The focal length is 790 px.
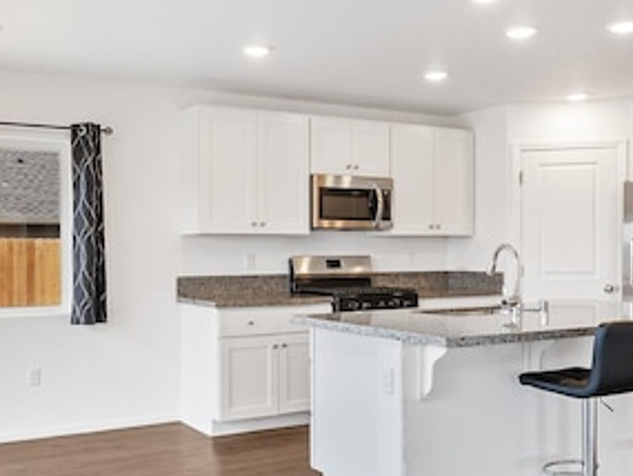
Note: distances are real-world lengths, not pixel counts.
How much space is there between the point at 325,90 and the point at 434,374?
9.72 ft

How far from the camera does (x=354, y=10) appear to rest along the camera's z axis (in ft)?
12.7

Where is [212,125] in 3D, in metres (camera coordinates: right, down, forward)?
(-0.73, -0.77, 5.40)

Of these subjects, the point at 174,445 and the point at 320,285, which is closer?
the point at 174,445

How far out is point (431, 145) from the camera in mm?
6527

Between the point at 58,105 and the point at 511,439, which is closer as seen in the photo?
the point at 511,439

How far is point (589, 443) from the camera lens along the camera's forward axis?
10.8 ft

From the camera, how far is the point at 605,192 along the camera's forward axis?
625cm

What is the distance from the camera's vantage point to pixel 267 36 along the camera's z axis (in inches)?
169

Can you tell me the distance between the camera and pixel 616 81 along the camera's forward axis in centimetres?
563

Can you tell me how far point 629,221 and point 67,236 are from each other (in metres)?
4.06

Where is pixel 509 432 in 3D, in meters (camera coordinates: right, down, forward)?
(0.86, 0.88, 3.62)

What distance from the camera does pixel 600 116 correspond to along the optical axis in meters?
6.30

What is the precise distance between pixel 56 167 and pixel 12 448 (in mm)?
1842

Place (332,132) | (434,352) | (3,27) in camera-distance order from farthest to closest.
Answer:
(332,132) > (3,27) > (434,352)

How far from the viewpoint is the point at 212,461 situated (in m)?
4.50

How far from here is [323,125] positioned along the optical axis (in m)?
5.92

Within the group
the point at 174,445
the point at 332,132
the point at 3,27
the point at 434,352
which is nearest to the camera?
the point at 434,352

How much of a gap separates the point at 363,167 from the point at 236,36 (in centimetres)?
208

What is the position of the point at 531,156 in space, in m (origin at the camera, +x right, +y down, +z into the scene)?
(1.67, -0.63, 6.41)

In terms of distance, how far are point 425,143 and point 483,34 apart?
84.5 inches

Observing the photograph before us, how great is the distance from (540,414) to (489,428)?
32cm

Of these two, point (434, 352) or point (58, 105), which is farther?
point (58, 105)
